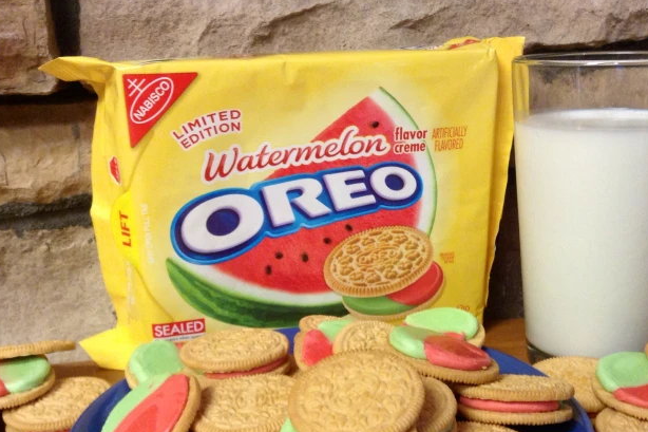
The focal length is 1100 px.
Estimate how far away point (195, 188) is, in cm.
54.0
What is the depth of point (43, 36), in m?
0.541
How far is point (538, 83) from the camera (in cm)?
53.5
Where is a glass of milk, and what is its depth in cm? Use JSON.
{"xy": [604, 191], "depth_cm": 51.8}
